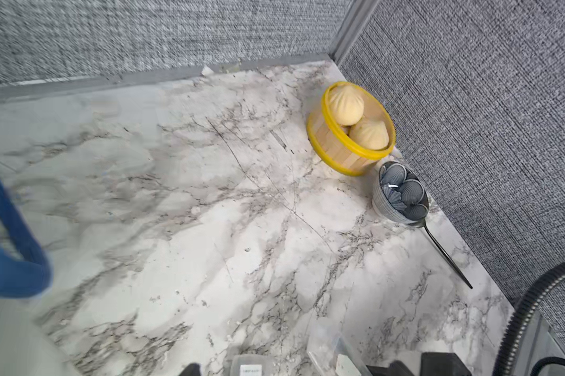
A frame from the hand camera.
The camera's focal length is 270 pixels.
**how far do the fingers have to go forward to get to the yellow steamer basket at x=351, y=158
In centimetres, please. Digits only.**
40.6

**Determine if the yellow steamer basket is positioned left of the end effector.**
no

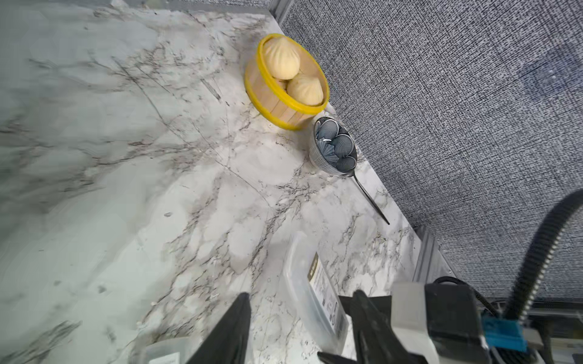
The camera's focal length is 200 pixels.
**how far do the fingers have to go forward to get to the yellow steamer basket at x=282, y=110
In centimetres, please. Digits only.**
32.2

**Determine if the yellow steamer basket is positioned left of the end effector.**
yes

